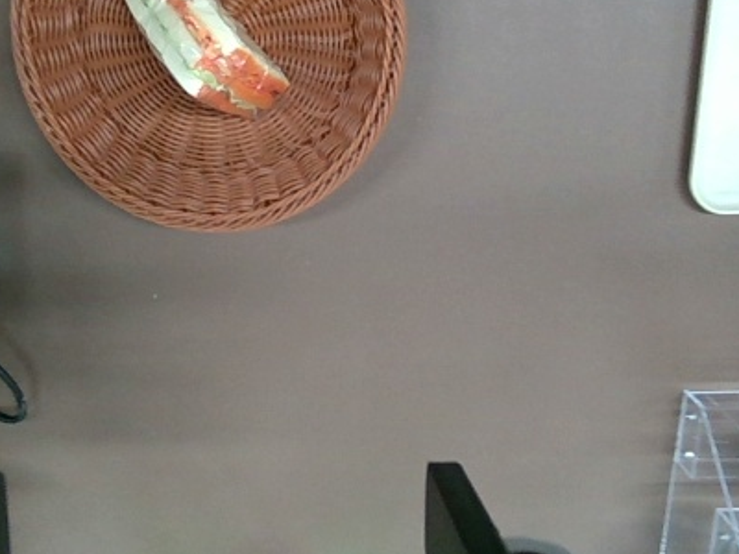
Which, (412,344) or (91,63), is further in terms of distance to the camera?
(412,344)

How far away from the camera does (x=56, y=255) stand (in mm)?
617

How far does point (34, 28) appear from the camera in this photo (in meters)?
0.506

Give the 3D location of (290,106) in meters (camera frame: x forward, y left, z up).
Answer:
(0.573, 0.064, 0.140)

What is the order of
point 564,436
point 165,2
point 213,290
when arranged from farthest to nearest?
1. point 564,436
2. point 213,290
3. point 165,2

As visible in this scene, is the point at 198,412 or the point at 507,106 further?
the point at 198,412

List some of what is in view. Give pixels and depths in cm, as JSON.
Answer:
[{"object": "basket", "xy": [320, 139], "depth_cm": 57.1}]

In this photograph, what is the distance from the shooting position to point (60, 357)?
2.132 ft

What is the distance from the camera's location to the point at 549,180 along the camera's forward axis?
619 millimetres

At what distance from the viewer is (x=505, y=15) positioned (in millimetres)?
571

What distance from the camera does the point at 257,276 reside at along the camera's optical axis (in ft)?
2.080

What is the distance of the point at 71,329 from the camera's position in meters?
0.641

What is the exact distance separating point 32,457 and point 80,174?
0.306 metres

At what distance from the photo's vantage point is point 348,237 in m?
0.627

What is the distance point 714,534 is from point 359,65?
0.578 meters

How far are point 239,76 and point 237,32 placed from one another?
0.029 m

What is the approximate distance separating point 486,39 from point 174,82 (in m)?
0.255

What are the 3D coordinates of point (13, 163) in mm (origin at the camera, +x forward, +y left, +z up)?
(587, 304, 97)
